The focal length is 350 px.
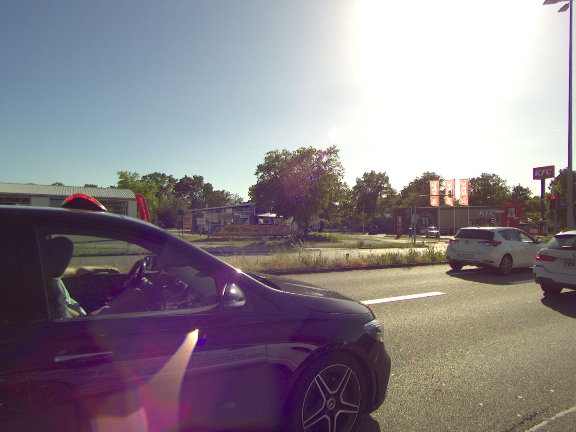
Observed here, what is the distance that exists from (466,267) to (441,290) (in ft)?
16.1

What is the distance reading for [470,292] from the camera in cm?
779

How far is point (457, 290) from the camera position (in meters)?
7.78

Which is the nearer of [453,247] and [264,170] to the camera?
[453,247]

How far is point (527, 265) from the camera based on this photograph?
7600mm

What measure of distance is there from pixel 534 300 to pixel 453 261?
508 centimetres

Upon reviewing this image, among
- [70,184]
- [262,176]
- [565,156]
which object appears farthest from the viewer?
[70,184]

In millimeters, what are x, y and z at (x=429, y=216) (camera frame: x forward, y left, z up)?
(75693, -29784, 10)

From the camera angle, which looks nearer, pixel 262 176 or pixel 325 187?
pixel 262 176

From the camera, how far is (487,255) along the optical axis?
10859 mm

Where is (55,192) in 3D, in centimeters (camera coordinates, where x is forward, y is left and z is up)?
(4760, 3169, 315)

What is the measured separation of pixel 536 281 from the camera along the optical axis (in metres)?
7.35

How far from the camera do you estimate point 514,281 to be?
30.4 ft

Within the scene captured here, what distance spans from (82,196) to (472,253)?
52099 mm

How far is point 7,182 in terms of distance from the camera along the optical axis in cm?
5112

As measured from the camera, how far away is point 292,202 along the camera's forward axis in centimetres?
3100

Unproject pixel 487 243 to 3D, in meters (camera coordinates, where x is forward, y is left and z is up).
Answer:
(10.96, -6.07, -0.81)

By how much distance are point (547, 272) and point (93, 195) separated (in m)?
54.5

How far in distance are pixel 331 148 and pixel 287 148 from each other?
403cm

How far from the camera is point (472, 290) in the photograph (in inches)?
315

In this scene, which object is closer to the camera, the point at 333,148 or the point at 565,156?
the point at 565,156

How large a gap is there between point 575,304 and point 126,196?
54.5 metres

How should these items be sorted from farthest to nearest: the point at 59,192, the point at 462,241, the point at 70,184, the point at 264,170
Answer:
the point at 70,184
the point at 59,192
the point at 264,170
the point at 462,241
